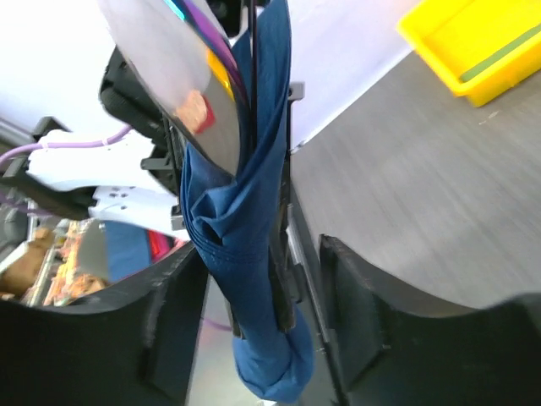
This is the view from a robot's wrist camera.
Query: Give me the range from the camera to the spot at (500, 217). Round it. Answer in a sentence.
Result: The distance from the camera to the spot at (500, 217) is 40 cm.
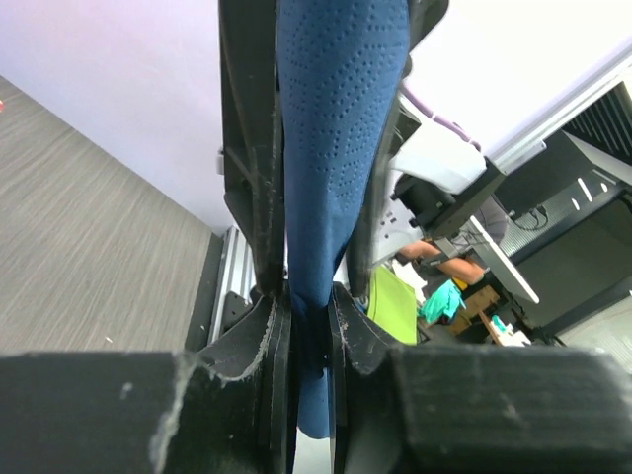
Query: Give me the range from the camera to the spot at (569, 333). Round it. Answer in a sentence.
Result: The distance from the camera to the spot at (569, 333) is 380 cm.
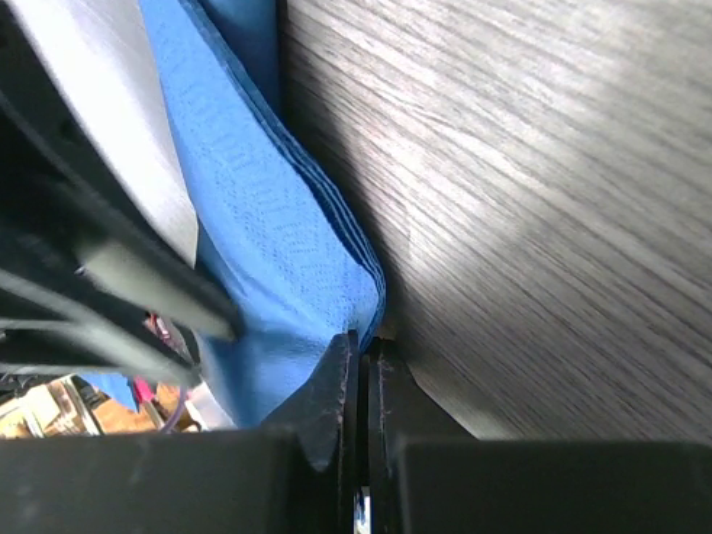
Query: Give me the range from the camera to the spot at (419, 52). Round it. Answer in a sentence.
Result: The distance from the camera to the spot at (419, 52) is 9 cm.
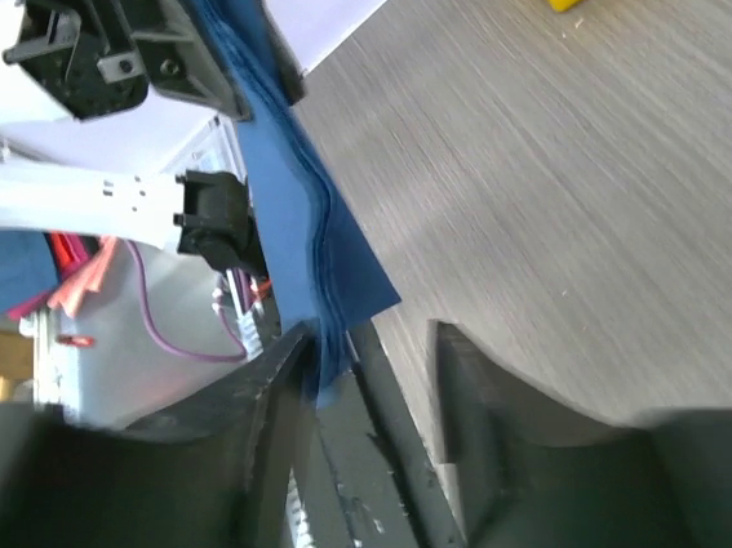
Query: Give me the range from the camera to the spot at (515, 304). Round it. Answer in a sentence.
Result: The distance from the camera to the spot at (515, 304) is 44 cm.
